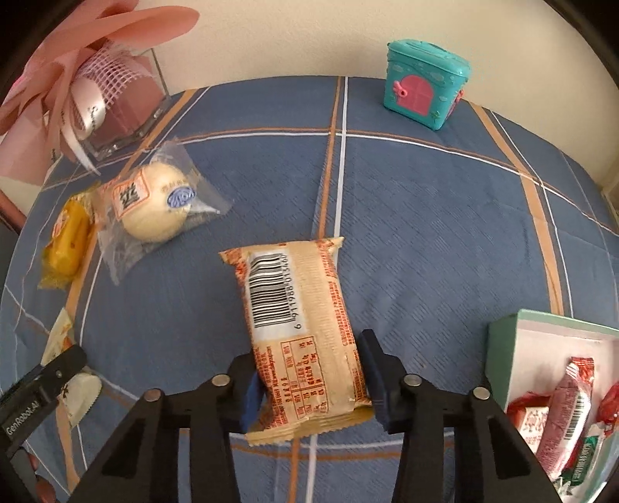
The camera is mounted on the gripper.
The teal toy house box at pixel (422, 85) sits 15.8 centimetres from the camera.
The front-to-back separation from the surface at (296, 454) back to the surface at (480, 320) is 2.2 centimetres.
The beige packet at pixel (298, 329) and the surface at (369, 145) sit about 16.1 centimetres from each other.
